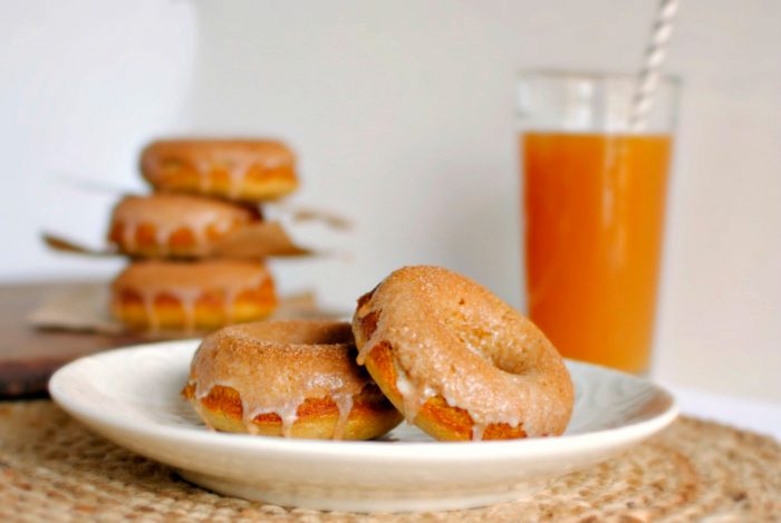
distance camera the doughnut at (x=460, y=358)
21.6in
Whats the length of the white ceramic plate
7.8in
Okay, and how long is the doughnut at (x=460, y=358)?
3.2in
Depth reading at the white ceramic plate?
19.8in
